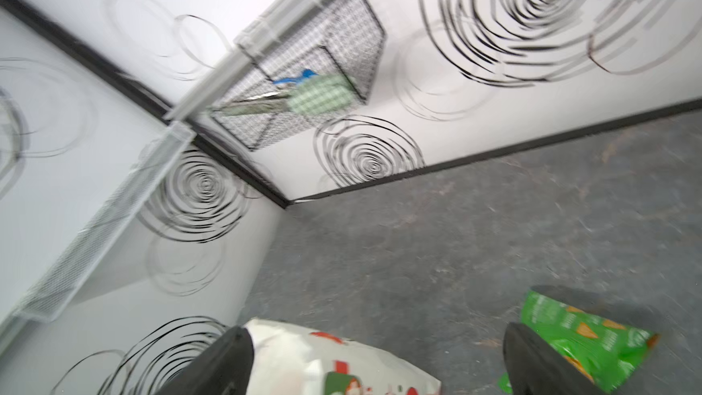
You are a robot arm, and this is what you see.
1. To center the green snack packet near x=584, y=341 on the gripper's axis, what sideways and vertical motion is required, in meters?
right: 0.215 meters, down: 0.175 meters
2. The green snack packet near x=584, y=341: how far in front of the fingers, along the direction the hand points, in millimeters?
123 millimeters
